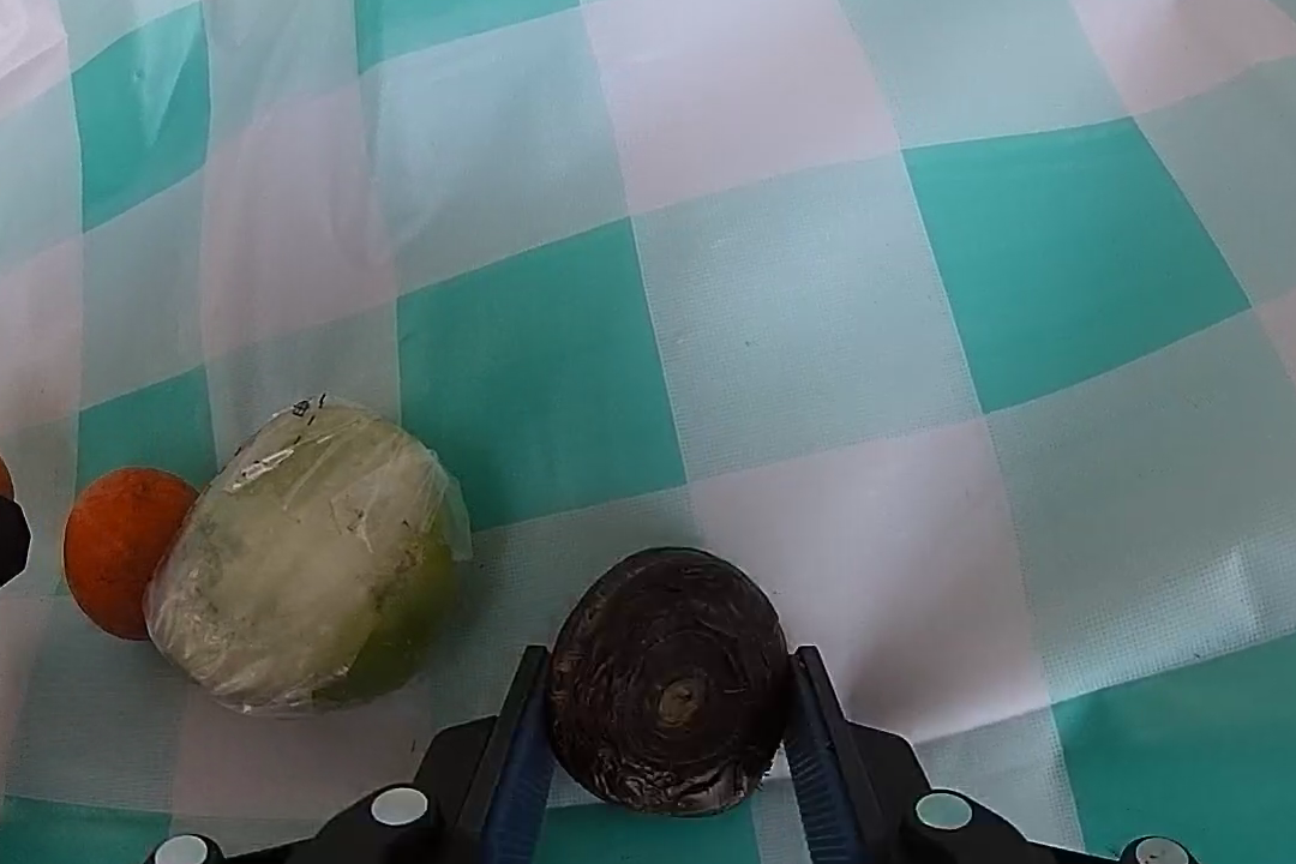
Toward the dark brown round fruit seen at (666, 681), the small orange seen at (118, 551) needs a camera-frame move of 0.111 meters to the right, 0.016 meters down and 0.011 meters back.
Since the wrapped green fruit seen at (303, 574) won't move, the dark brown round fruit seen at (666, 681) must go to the left in the image to meet it.
